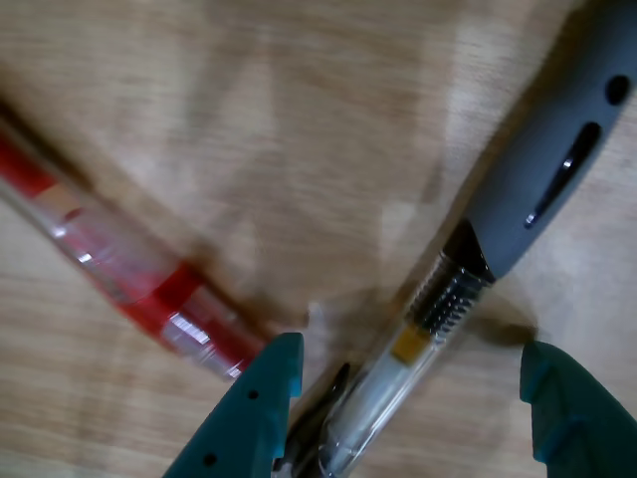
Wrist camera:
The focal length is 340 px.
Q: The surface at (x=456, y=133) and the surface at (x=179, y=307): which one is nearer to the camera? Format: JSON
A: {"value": "surface at (x=456, y=133)"}
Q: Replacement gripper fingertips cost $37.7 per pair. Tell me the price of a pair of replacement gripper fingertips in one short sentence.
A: A pair of replacement gripper fingertips costs $37.7.
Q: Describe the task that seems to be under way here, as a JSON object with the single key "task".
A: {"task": "picking up a pen from a table"}
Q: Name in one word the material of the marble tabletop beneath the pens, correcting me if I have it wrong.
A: Wood
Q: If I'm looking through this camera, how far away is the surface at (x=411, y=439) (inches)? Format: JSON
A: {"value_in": 5.5}
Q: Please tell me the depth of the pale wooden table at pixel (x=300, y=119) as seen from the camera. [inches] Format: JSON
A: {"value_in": 4.3}
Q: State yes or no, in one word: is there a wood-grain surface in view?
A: Yes
